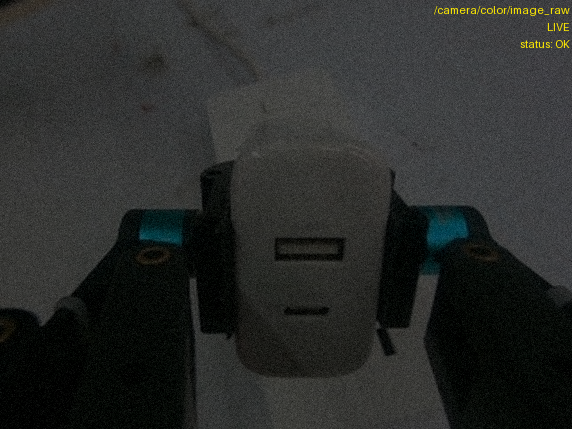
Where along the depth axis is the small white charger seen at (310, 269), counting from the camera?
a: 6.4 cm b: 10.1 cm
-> a
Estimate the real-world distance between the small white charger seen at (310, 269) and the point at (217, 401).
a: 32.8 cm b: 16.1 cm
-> b
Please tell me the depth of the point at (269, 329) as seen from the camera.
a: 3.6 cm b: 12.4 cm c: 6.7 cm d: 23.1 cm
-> c
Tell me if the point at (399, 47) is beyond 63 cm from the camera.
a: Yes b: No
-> b
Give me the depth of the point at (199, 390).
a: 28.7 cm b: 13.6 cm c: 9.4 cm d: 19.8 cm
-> d
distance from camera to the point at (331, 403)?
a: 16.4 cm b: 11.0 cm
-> a
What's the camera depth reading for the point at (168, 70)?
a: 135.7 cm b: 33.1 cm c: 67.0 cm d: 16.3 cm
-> b
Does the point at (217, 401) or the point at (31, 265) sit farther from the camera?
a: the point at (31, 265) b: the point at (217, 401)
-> a
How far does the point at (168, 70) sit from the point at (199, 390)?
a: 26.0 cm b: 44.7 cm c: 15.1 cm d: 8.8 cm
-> a
